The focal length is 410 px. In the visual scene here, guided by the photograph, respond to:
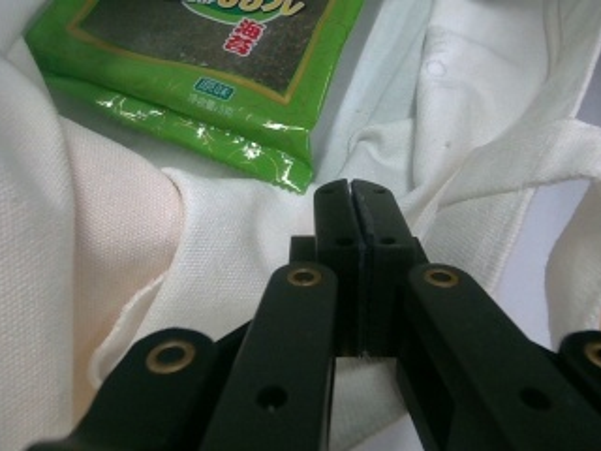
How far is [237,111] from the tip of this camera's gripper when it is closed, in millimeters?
61

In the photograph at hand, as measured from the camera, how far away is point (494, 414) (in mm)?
47

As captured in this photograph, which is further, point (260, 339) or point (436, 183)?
point (436, 183)

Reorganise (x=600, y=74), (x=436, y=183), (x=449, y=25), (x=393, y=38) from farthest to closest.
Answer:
1. (x=600, y=74)
2. (x=393, y=38)
3. (x=449, y=25)
4. (x=436, y=183)

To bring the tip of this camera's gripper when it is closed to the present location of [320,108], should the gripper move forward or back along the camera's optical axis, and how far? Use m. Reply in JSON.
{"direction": "forward", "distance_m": 0.034}

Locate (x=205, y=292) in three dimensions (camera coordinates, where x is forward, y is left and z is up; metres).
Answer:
(0.105, 0.024, -0.017)

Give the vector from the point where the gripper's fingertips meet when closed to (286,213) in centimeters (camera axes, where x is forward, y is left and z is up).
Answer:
(1.9, 2.0, 0.6)

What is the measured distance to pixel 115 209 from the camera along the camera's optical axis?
106 millimetres

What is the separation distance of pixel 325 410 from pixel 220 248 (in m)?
0.06

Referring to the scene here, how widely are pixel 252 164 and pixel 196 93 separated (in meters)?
0.03

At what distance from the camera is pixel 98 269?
10.1cm

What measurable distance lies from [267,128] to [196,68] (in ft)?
0.11

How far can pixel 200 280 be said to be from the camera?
0.342ft

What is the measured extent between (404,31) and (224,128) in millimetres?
112

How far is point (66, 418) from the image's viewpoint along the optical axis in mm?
82

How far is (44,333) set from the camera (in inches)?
3.21

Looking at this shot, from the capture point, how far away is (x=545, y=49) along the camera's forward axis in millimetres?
157

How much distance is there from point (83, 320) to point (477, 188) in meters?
0.10

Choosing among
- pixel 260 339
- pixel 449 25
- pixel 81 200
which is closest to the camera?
pixel 260 339

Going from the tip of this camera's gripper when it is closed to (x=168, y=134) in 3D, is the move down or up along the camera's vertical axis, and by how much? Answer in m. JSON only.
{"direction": "up", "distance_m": 0.034}

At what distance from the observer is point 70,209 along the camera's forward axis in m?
0.10

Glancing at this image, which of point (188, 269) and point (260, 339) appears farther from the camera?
point (188, 269)

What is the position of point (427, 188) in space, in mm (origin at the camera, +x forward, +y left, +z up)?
(129, -41, 12)

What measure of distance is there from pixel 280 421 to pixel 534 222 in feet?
0.56

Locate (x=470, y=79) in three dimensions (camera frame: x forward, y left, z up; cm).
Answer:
(15.5, -6.6, 5.7)

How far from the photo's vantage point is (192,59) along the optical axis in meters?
0.15
